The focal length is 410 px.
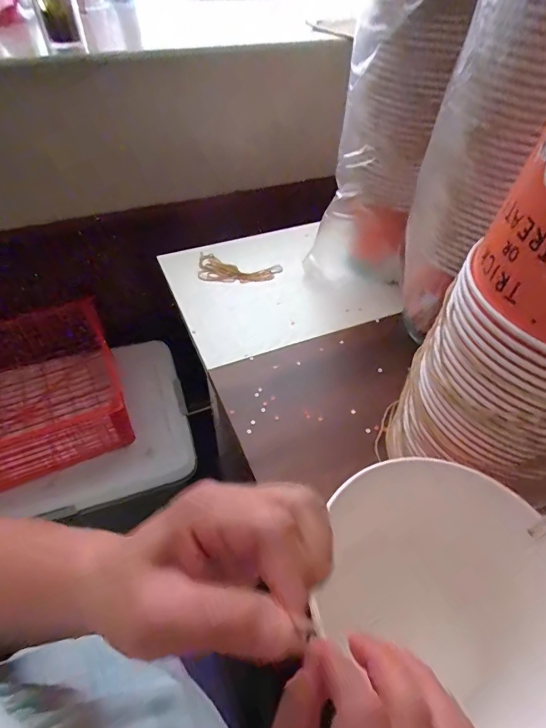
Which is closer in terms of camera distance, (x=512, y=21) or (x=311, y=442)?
(x=512, y=21)

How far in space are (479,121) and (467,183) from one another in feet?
0.18

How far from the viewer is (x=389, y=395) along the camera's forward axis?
0.50 m

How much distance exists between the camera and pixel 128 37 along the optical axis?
5.882 ft

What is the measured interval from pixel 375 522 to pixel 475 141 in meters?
0.35

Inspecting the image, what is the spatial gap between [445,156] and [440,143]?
0.052ft

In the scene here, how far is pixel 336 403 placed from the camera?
49.6cm

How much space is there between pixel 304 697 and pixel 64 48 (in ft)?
3.08

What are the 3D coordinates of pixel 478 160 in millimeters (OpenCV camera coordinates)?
(194, -193, 385)

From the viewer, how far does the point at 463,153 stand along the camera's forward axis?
0.39m

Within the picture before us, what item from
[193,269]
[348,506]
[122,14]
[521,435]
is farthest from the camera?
[122,14]

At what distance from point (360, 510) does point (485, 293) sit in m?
0.18

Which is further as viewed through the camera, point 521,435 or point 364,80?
point 364,80

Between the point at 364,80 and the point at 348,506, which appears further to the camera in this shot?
the point at 364,80

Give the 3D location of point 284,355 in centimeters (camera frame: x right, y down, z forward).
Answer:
(1.6, -1.1, 54.9)

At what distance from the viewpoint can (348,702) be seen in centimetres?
17.6

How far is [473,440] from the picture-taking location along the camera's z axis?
13.06 inches

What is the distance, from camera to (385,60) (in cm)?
47.5

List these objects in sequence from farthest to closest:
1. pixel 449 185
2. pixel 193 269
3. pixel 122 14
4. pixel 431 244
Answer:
pixel 122 14 > pixel 193 269 > pixel 431 244 > pixel 449 185

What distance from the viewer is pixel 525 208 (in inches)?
9.69

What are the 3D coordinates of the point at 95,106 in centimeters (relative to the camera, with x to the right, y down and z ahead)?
(-24.5, -35.5, 56.2)

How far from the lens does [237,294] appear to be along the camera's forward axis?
640 millimetres

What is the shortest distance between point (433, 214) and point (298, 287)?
0.24m
